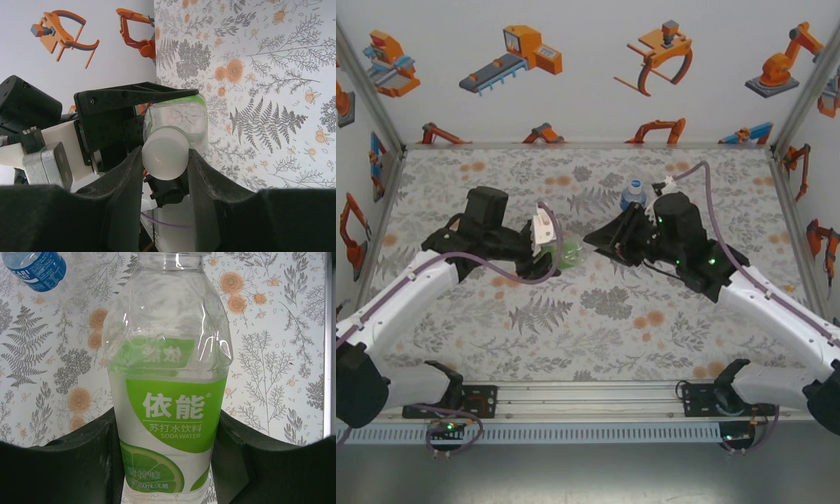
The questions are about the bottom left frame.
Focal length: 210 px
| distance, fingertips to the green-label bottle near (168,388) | 6.6 centimetres |
